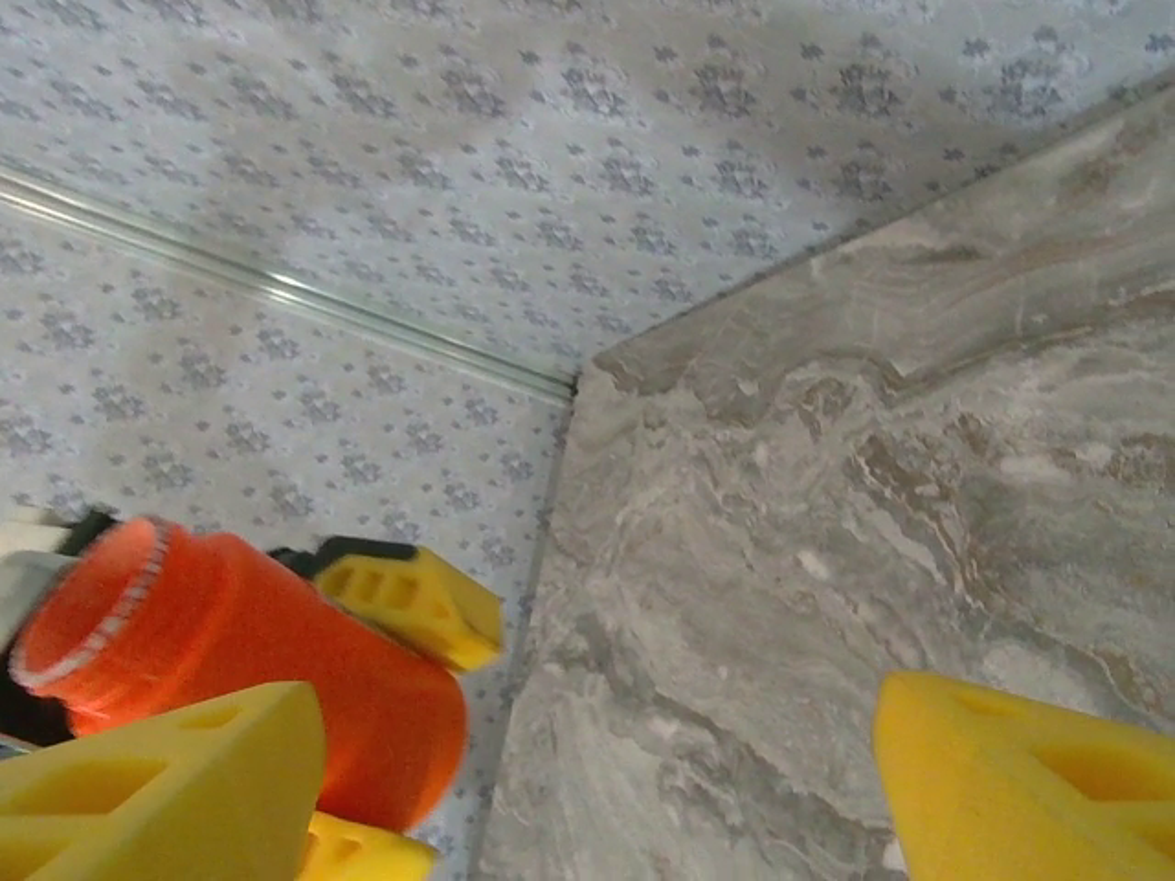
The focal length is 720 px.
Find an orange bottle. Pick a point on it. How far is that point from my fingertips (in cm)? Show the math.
Where the fingertips would meet: pixel (598, 712), depth ≈ 9.3 cm
Orange bottle: pixel (169, 619), depth ≈ 14.3 cm
Forward = object depth - fingertip depth = 14.3 - 9.3 = 5.0 cm
Right of the fingertips ≈ -8.5 cm
Down from the fingertips ≈ 0.0 cm
Total distance = √(forward² + right² + down²) = √(5.0² + (-8.5)² + 0.0²) = 9.9 cm
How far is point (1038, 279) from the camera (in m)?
0.407
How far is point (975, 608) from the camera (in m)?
0.384
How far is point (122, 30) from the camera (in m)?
0.501
